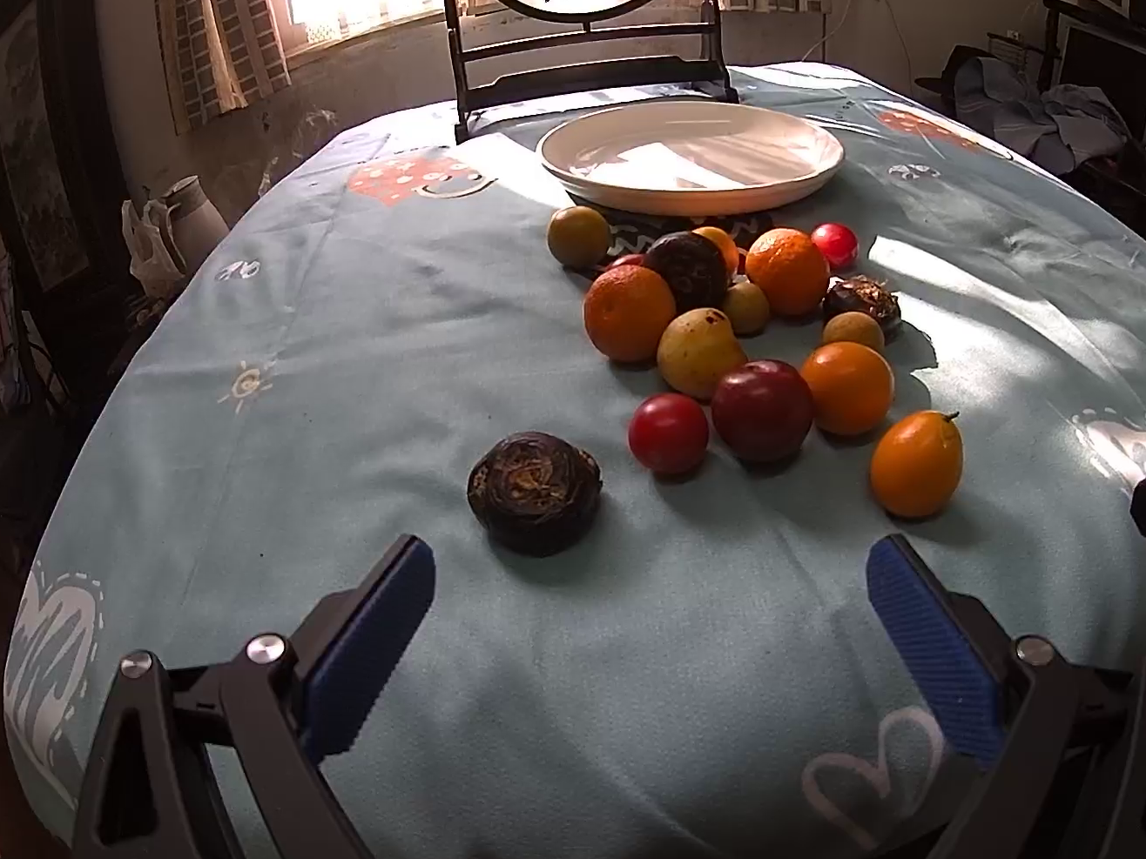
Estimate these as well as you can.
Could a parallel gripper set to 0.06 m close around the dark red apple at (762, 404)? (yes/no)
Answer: yes
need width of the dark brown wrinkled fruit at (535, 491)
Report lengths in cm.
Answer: 4.6 cm
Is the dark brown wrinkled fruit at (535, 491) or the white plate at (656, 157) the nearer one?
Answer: the dark brown wrinkled fruit
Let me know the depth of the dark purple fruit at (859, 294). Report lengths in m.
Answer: 0.256 m
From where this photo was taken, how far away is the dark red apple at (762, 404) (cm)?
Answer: 18.9 cm
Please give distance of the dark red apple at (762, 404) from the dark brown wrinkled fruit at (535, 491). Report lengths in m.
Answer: 0.085 m
